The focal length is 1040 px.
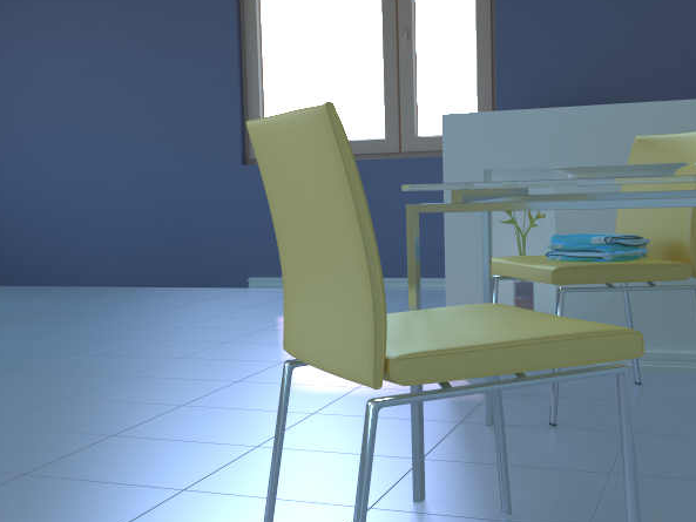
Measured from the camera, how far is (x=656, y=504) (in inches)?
75.2

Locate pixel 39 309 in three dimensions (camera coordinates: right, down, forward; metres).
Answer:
(-1.59, 0.25, 5.25)

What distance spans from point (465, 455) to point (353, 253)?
1037mm

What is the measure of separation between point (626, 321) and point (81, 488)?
163cm

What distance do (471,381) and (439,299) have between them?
2114 millimetres

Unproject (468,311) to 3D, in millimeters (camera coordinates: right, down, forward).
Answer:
(197, 83, 1719)

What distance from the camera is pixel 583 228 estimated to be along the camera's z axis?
126 inches

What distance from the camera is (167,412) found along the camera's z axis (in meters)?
2.76

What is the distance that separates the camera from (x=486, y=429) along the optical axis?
8.19 feet

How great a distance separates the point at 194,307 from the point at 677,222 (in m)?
2.94

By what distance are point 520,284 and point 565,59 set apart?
2375 millimetres

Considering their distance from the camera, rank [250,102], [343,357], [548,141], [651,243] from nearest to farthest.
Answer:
1. [343,357]
2. [651,243]
3. [548,141]
4. [250,102]

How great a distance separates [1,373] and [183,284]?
2.78 metres

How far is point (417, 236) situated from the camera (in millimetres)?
1918

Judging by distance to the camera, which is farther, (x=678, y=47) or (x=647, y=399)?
(x=678, y=47)

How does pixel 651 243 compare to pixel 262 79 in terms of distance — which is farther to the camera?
pixel 262 79

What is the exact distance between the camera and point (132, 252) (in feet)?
20.6

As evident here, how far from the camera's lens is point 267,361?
3510 millimetres

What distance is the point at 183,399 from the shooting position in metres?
2.92

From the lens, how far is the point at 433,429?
8.22ft

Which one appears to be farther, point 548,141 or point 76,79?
point 76,79

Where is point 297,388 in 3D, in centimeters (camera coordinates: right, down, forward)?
(-15, 37, 304)

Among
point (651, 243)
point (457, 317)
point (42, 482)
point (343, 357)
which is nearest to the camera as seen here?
point (343, 357)
